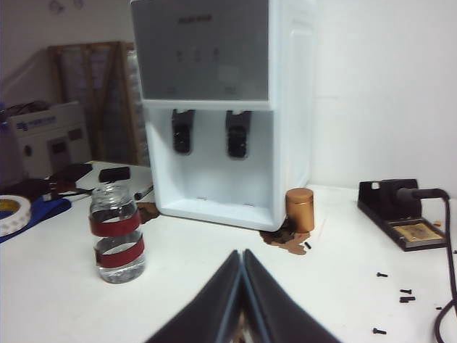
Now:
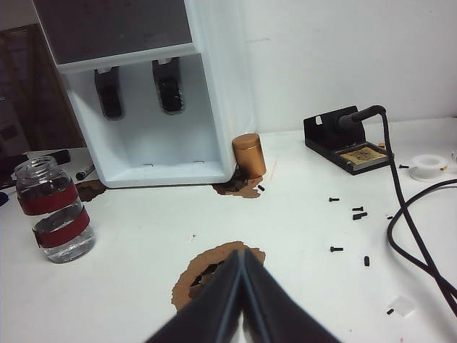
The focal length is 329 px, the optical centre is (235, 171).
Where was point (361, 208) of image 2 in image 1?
[410, 291]
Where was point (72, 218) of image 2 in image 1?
[130, 243]
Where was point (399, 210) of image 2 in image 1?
[450, 302]
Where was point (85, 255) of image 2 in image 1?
[134, 280]
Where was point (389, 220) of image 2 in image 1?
[437, 311]
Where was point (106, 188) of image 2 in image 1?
[160, 214]
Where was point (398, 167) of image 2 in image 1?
[453, 252]
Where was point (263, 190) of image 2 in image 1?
[310, 248]
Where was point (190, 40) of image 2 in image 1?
[266, 99]
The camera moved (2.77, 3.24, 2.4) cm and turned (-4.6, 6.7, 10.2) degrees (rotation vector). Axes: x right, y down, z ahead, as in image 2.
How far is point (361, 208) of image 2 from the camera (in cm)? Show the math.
Match in image 1: (410, 291)
Lens distortion: small
Corrected for the turn = (410, 291) rotated by (4.6, -6.7, -10.2) degrees = (375, 230)
Parallax in y = 230 - 208 = 22 px
Pixels from centre = 230 - 171 = 59 px
Depth = (focal length × move down - pixels from centre × move ahead) / parallax = (329 × 3.24 - 59 × 2.4) / 22 = (1065.96 - 141.6) / 22 = 924.36 / 22 = 42.0 cm
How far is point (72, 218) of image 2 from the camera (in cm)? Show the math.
Match in image 1: (130, 243)
Lens distortion: small
Corrected for the turn = (130, 243) rotated by (4.6, -6.7, -10.2) degrees = (101, 240)
Parallax in x = 101 - 72 = 29 px
Pixels from centre = 101 - 235 = -134 px
Depth = (focal length × move right - pixels from centre × move ahead) / parallax = (329 × 2.77 - (-134) × 2.4) / 29 = (911.33 - (-321.6)) / 29 = 1232.93 / 29 = 42.5 cm
